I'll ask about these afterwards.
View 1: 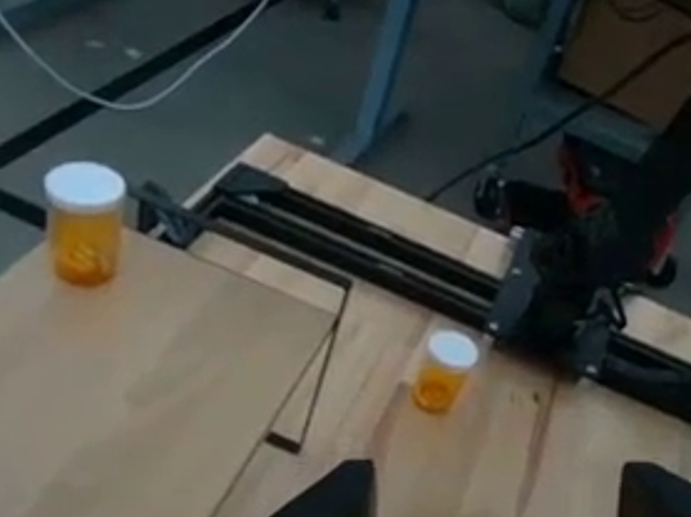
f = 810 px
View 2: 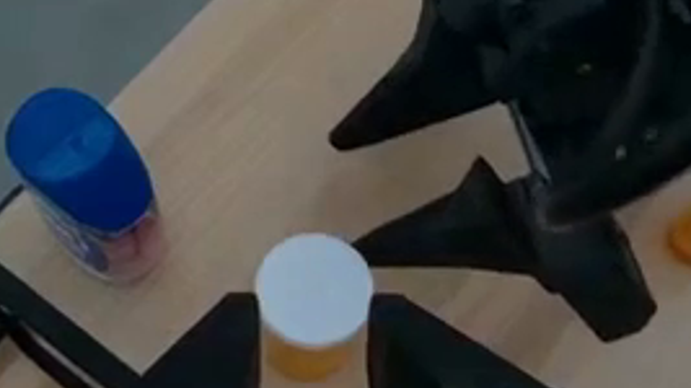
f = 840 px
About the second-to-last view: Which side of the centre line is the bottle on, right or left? Left
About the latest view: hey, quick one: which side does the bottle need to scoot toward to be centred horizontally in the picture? Right
